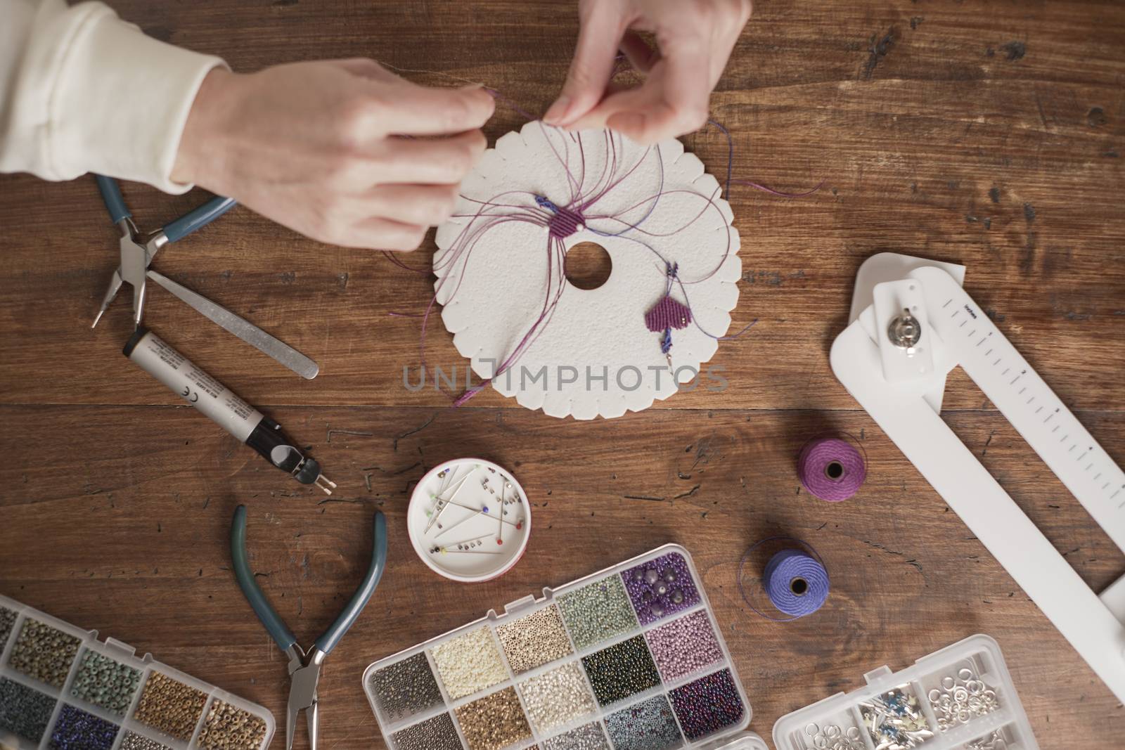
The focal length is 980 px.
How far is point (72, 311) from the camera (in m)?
0.488
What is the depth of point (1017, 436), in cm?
49.5
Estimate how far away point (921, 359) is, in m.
0.481
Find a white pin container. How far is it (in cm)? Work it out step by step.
Position in the image: (470, 521)
Endpoints: (427, 472), (511, 568)
Apparent span = √((511 − 427)² + (568 − 472)²) = 128 px
Actual span ≈ 6.3 cm
Depth = focal length × actual span / apparent span = 980 × 6.3 / 128 = 48.2 cm
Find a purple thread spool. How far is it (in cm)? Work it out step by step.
Position in the image: (796, 583)
Endpoints: (773, 556), (817, 609)
Apparent span = √((817 − 773)² + (609 − 556)²) = 69 px
Actual span ≈ 3.3 cm
Depth = focal length × actual span / apparent span = 980 × 3.3 / 69 = 46.9 cm
